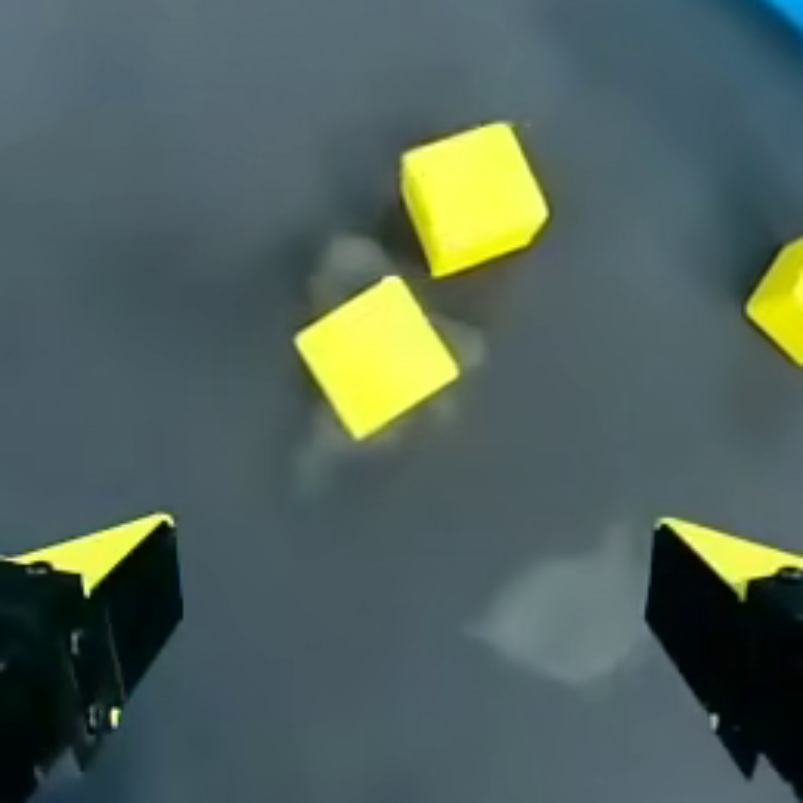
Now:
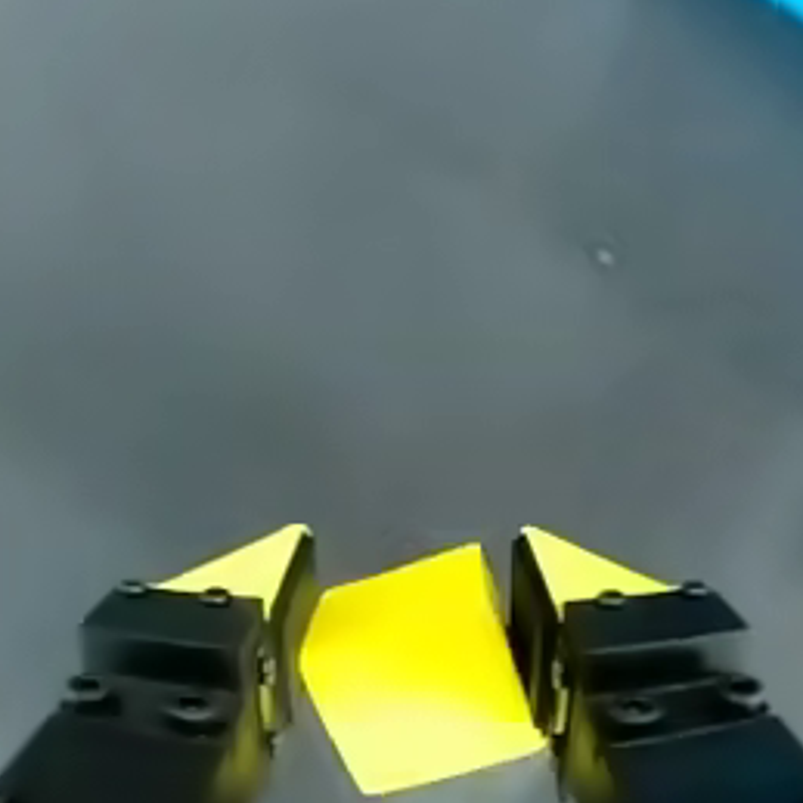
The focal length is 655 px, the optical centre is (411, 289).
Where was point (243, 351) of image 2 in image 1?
[328, 47]
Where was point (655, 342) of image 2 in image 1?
[583, 93]
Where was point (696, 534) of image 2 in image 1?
[600, 214]
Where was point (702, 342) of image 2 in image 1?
[613, 101]
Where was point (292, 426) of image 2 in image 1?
[349, 91]
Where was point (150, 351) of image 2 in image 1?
[265, 40]
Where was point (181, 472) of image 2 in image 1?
[264, 110]
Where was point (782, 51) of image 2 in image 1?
out of view
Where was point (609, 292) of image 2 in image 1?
[557, 60]
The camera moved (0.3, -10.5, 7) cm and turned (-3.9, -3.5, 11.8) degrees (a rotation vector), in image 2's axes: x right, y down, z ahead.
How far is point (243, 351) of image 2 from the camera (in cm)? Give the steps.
Match in image 1: (328, 47)
Lens distortion: too large to triangulate
Estimated depth ≈ 13.9 cm
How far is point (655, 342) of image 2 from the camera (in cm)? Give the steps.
Match in image 1: (583, 93)
Lens distortion: too large to triangulate
Estimated depth ≈ 13.3 cm
